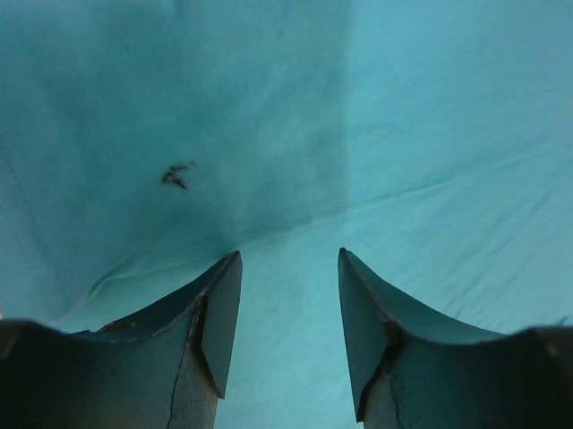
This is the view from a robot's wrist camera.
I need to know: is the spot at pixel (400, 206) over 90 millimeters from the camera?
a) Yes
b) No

a

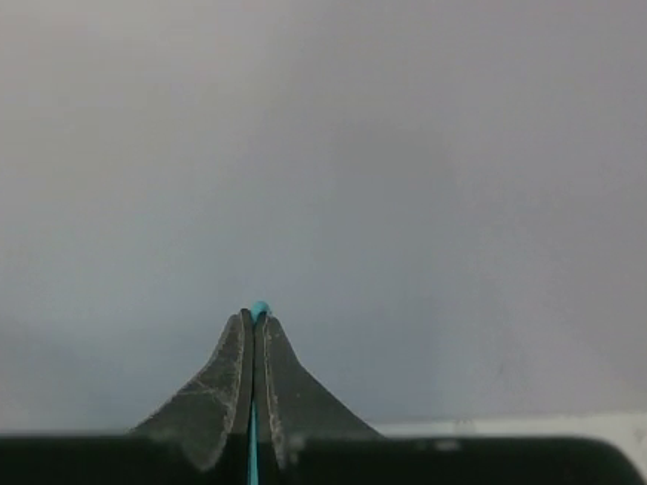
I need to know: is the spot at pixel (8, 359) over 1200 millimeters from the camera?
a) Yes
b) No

b

